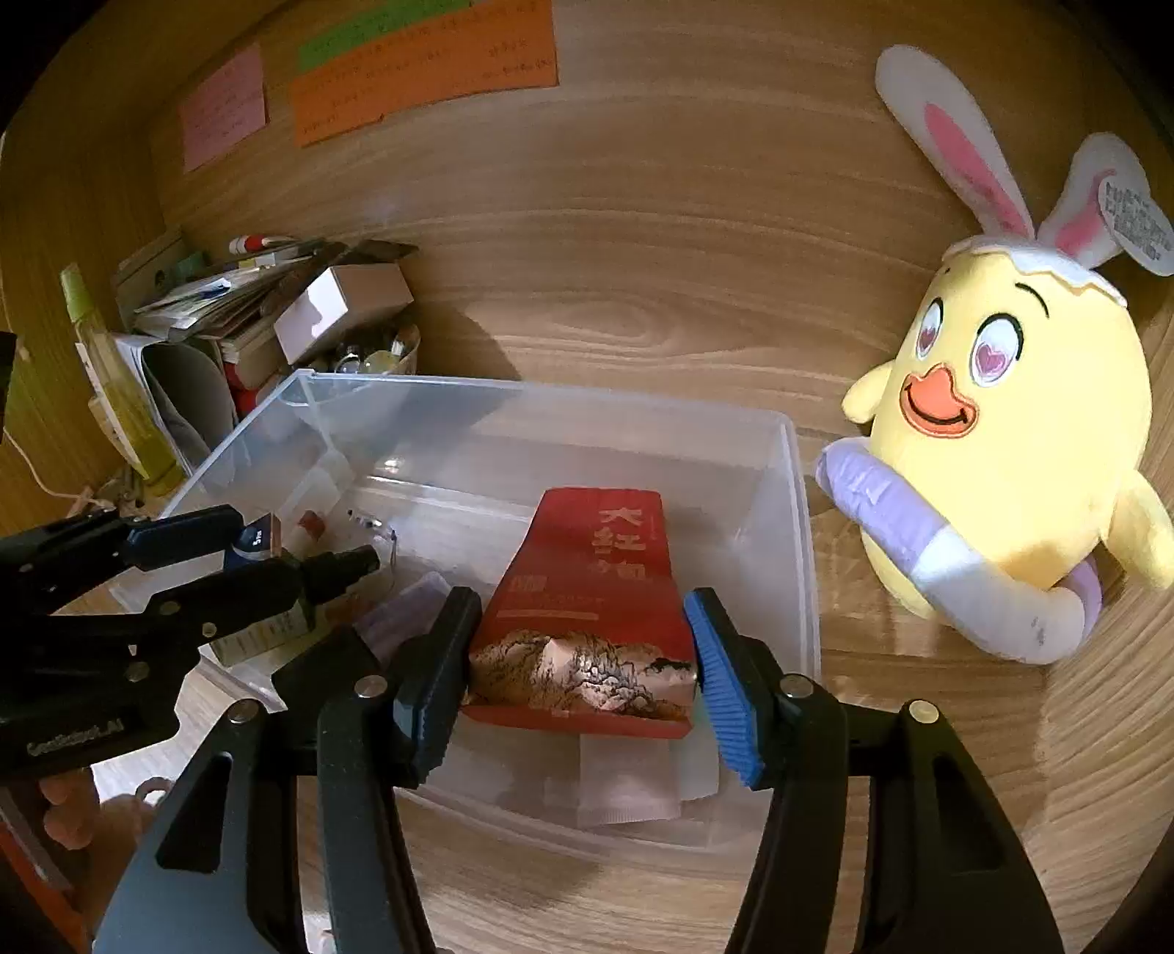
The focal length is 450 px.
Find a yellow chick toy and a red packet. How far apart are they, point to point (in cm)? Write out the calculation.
Yellow chick toy: at (960, 422), depth ≈ 11.9 cm
Red packet: at (585, 637), depth ≈ 10.3 cm
Difference in the image plane ≈ 14.8 cm
Depth difference = 11.9 - 10.3 = 1.6 cm
Straight-line distance = √(difference in the image plane² + depth difference²) = √(14.8² + 1.6²) = 14.9 cm
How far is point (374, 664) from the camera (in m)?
0.153
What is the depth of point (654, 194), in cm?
20.6
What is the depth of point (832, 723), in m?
0.064
